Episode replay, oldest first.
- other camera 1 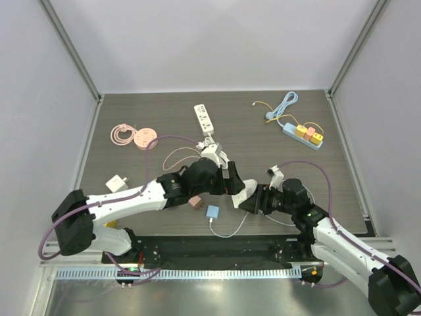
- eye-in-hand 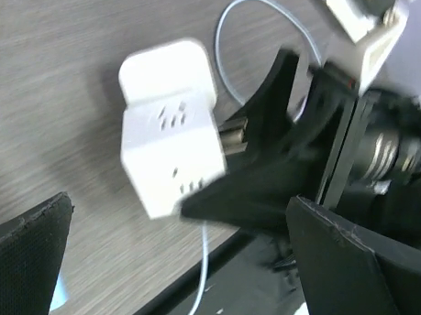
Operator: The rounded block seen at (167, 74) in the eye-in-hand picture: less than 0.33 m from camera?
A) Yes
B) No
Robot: A
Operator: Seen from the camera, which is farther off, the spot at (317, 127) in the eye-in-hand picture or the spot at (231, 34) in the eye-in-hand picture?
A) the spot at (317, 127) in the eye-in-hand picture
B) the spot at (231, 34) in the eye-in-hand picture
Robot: B
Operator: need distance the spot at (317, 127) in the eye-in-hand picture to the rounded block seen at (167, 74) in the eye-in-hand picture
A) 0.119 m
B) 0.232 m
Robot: A
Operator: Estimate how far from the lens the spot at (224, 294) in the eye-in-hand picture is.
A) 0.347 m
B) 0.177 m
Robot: A
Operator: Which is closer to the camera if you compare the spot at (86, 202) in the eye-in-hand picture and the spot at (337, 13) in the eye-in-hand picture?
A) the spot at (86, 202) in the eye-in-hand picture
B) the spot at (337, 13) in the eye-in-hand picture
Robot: B
